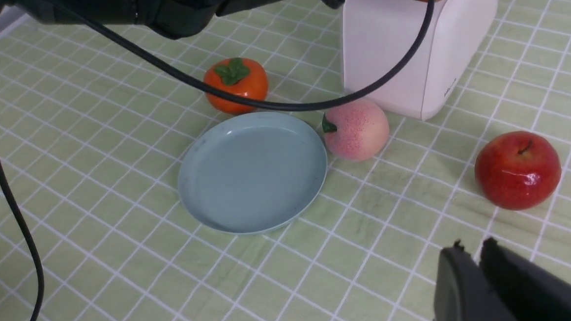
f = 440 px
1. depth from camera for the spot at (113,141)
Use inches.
25.8 inches
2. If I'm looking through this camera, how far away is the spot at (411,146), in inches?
21.8 inches
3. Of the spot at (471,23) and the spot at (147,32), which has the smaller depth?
The spot at (471,23)
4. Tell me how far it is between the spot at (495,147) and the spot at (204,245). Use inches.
13.2 inches
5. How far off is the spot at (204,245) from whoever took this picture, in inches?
20.3 inches
